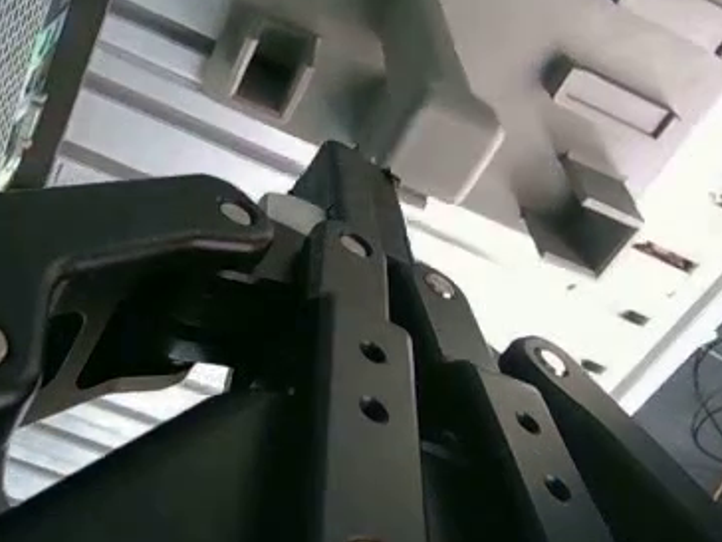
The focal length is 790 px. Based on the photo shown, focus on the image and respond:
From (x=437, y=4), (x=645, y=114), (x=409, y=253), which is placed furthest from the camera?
(x=645, y=114)

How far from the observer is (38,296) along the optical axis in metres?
0.081

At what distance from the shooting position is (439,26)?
10.92 inches

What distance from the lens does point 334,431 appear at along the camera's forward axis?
0.081 metres

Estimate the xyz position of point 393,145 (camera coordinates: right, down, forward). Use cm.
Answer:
(0.9, -3.5, 22.3)

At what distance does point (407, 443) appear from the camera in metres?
0.086

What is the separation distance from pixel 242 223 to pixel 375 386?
0.035m

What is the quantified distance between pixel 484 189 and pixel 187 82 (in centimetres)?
15.2

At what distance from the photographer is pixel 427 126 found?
218mm

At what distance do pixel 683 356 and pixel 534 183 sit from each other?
15.3cm

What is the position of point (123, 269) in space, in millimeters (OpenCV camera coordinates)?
(-30, 0, 97)

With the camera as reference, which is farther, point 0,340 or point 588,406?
point 588,406

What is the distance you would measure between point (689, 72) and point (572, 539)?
1.059 ft

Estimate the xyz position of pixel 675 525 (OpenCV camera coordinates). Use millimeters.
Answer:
(40, 32, 104)

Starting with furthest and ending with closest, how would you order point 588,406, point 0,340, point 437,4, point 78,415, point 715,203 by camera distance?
point 78,415
point 715,203
point 437,4
point 588,406
point 0,340

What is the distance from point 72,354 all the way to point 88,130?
0.298 metres

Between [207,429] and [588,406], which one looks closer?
[207,429]

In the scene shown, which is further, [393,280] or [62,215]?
[393,280]

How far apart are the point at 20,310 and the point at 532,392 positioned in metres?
0.066

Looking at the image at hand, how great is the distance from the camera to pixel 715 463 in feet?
5.563

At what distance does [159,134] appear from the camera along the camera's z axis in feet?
1.218

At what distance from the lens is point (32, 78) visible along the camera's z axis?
0.304 meters

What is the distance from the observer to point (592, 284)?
43.4cm
